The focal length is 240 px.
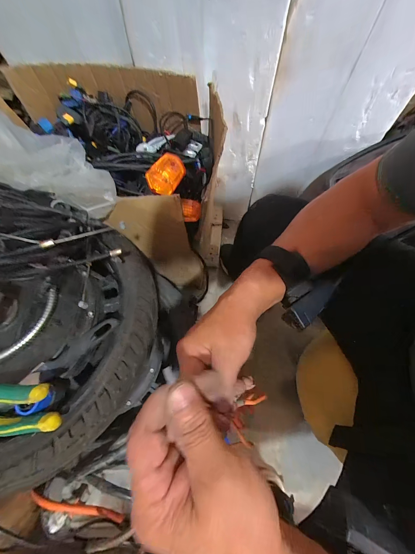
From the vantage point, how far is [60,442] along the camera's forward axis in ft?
0.864

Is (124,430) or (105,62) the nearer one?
(124,430)

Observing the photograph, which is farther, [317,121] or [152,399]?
[317,121]

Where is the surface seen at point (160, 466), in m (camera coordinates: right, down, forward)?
(-0.028, 0.112, 0.145)

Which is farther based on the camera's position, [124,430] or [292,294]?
[124,430]

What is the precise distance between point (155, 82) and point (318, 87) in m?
0.344

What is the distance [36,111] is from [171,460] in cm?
77.3

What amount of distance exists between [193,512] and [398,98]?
742 mm

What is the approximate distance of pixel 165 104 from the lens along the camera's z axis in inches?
21.53

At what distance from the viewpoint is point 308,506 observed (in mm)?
612

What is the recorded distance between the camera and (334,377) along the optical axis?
1.661ft

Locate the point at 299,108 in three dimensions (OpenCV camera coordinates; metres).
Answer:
(0.208, -0.380, 0.553)

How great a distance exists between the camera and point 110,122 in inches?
21.30

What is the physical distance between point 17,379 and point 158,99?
580 millimetres

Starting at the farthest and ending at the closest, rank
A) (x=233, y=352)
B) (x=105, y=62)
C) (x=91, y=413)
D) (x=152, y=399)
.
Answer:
1. (x=105, y=62)
2. (x=91, y=413)
3. (x=233, y=352)
4. (x=152, y=399)

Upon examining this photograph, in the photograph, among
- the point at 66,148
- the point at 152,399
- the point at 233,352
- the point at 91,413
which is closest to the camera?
the point at 152,399

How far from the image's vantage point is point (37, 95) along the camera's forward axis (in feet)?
1.816

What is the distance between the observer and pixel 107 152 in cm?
56.9

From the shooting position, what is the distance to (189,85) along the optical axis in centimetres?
48.5

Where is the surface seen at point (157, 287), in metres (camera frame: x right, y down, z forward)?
(-0.103, 0.021, 0.506)

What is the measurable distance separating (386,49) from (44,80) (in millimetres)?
674

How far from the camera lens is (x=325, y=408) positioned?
488 millimetres

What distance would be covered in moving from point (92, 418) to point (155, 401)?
0.167m
